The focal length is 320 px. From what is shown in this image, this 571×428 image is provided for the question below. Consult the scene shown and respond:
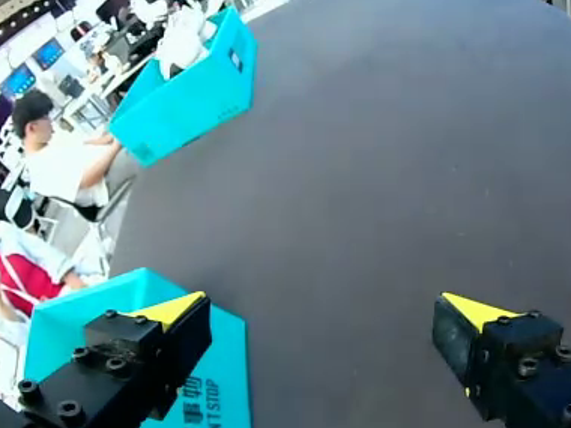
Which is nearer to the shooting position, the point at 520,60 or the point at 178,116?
the point at 520,60

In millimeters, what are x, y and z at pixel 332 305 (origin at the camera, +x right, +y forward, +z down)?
(45, 302, 91)

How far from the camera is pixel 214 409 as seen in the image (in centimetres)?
24.0

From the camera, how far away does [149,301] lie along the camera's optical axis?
23.5 centimetres

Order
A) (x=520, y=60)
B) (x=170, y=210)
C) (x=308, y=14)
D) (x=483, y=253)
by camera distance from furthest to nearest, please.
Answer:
(x=308, y=14)
(x=170, y=210)
(x=520, y=60)
(x=483, y=253)

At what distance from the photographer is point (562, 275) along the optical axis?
19.4cm

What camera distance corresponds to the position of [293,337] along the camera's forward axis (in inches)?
11.98

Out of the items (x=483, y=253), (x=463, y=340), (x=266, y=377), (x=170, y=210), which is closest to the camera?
(x=463, y=340)

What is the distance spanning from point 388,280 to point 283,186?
0.20 m

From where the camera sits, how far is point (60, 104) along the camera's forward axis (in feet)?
14.27

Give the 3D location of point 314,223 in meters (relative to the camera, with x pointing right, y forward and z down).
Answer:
(0.034, 0.369, 0.011)

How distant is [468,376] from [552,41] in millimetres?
529

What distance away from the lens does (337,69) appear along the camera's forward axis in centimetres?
52.7

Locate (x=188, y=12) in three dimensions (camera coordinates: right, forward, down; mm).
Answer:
(-245, 617, -462)

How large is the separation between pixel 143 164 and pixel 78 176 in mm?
988

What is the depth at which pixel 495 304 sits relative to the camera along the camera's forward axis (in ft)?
0.72

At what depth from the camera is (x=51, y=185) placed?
1.29 metres

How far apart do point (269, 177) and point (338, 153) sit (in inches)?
4.16

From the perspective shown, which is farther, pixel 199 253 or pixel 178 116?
pixel 178 116

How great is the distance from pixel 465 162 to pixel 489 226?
8.3cm

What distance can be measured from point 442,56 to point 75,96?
13.729ft

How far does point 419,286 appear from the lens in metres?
0.27
